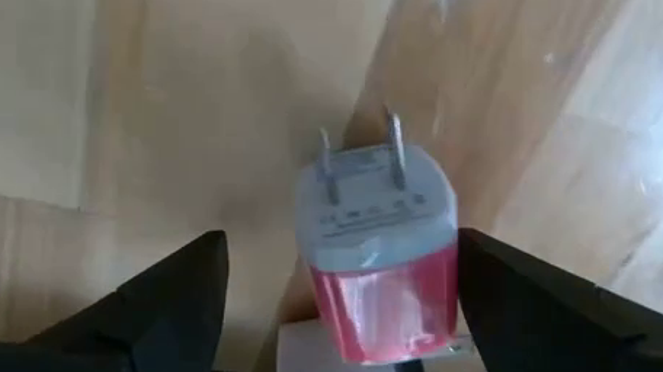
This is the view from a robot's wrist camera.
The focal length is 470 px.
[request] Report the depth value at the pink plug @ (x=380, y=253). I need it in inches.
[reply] I'd estimate 3.3 inches.
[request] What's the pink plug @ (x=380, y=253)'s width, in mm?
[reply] Around 30 millimeters across.
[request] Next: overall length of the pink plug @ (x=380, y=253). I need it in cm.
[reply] Approximately 4.5 centimeters.
